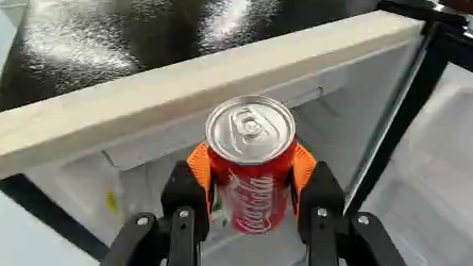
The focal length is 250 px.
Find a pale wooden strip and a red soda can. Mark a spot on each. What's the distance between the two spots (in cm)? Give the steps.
Pale wooden strip: at (77, 122), depth: about 19.1 cm
Red soda can: at (251, 128), depth: about 16.2 cm
Difference across the image: about 13.2 cm
Depth difference = 19.1 - 16.2 = 2.9 cm
Total distance = sqrt(difference across the image^2 + depth difference^2) = sqrt(13.2^2 + 2.9^2) = 13.5 cm
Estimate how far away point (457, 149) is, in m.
0.301
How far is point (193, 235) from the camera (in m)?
0.115
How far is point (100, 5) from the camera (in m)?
0.357
